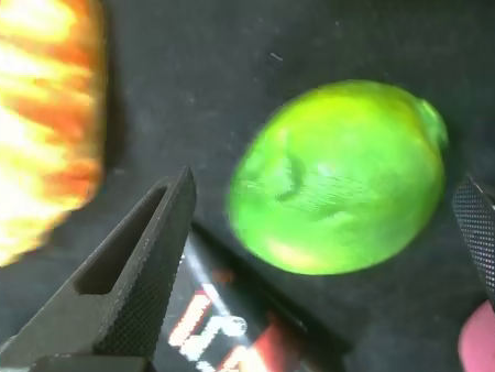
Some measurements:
Does a tool sliding straight from the round green lime-like fruit at pixel [338, 181] to the golden croissant at pixel [28, 77] move toward the image's left edge?
A: no B: yes
Answer: B
If paint floods the photo upward from the bottom, does the golden croissant at pixel [28, 77] stay clear of it longer than the round green lime-like fruit at pixel [338, 181]?
A: yes B: no
Answer: A
If I crop a thin strip at a time from the right side, which of the golden croissant at pixel [28, 77] or the round green lime-like fruit at pixel [338, 181] stays in the picture longer?
A: the golden croissant B: the round green lime-like fruit
Answer: A
